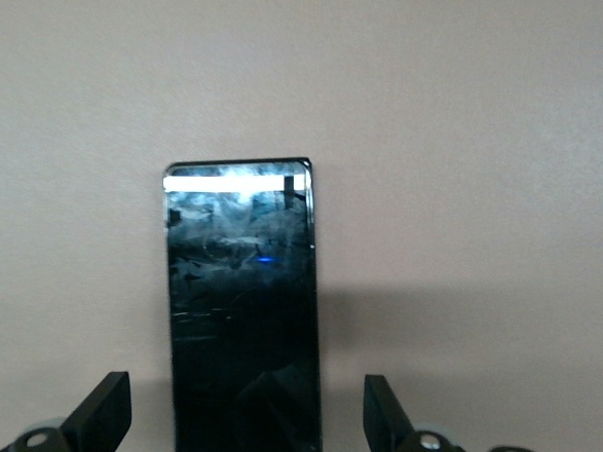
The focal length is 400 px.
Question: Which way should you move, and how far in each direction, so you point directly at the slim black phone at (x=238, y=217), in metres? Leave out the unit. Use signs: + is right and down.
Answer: [-0.007, -0.067]

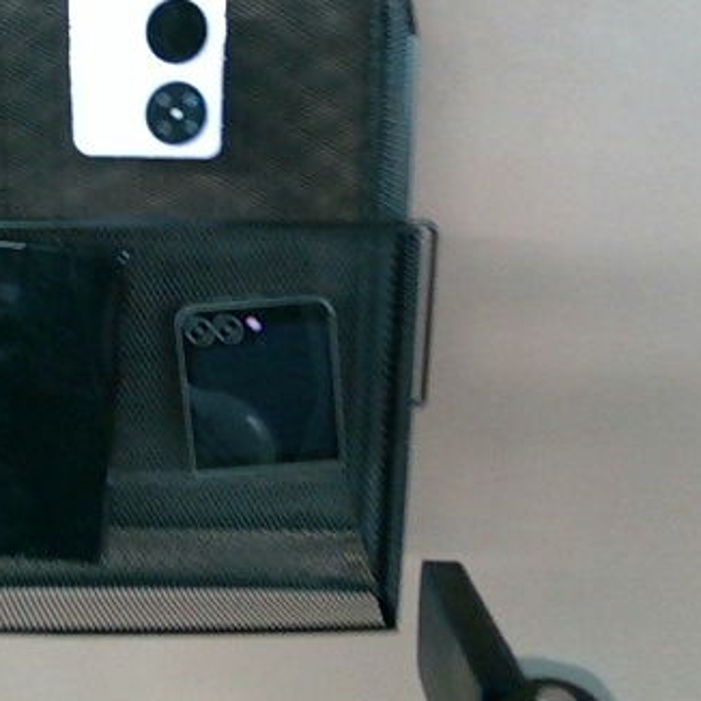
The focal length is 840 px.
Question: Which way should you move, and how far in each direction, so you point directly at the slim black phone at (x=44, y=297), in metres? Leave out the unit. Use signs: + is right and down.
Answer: [-0.075, -0.026]

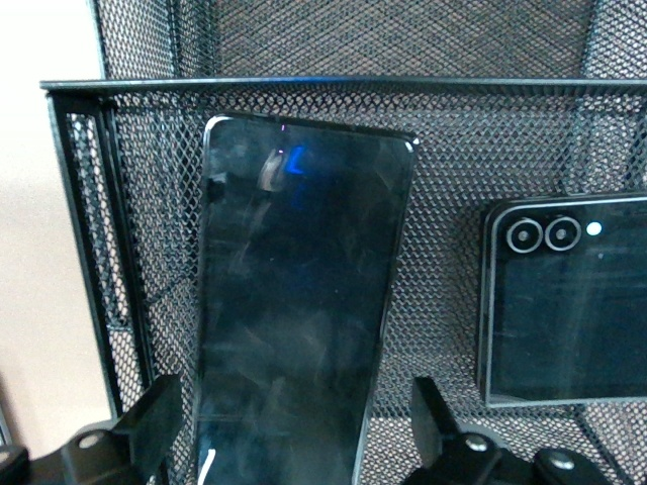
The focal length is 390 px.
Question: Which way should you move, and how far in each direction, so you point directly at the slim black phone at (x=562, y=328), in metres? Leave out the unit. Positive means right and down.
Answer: [+0.100, -0.029]

